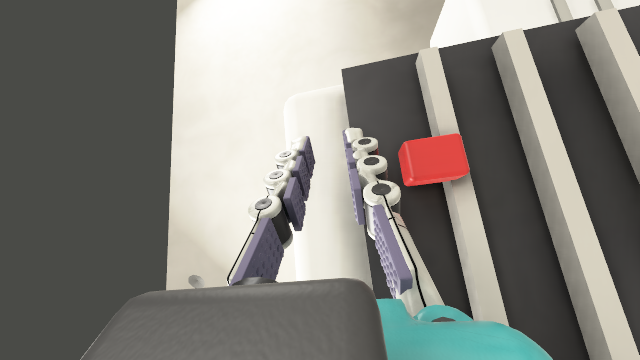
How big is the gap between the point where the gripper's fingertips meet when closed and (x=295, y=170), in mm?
34

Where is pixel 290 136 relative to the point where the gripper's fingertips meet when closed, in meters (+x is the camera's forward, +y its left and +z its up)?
(0.081, 0.035, 0.031)

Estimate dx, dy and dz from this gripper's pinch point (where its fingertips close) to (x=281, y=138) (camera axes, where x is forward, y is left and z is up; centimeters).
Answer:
(152.4, 29.1, 29.4)

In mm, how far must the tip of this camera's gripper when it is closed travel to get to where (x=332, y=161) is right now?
66

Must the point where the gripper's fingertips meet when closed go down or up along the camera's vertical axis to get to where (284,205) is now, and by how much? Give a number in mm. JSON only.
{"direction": "down", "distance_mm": 26}

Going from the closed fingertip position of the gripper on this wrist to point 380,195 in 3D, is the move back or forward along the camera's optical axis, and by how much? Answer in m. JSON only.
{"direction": "back", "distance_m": 0.060}

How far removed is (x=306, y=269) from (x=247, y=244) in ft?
0.431

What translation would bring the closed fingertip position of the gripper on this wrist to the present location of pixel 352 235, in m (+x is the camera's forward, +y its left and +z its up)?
(0.049, -0.023, -0.062)

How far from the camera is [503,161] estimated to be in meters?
0.161

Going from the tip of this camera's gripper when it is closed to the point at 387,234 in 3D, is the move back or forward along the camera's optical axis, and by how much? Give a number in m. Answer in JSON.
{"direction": "back", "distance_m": 0.075}

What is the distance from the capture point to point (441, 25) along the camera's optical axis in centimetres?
63.8

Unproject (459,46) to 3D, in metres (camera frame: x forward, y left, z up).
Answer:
(0.183, -0.113, 0.108)

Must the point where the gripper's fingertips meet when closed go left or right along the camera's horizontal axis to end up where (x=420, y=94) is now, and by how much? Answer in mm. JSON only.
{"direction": "right", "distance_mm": 76}

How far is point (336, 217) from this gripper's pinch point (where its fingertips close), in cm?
7.3

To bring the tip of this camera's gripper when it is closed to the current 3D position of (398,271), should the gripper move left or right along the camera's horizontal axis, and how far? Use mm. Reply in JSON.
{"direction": "right", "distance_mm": 16}

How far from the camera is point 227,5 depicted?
2024 mm

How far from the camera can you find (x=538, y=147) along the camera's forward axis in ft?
0.461

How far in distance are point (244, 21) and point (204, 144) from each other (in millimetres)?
1137

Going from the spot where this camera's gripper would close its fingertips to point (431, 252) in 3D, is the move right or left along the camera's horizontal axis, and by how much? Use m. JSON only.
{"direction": "right", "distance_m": 0.073}

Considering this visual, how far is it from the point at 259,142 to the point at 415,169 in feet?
5.480
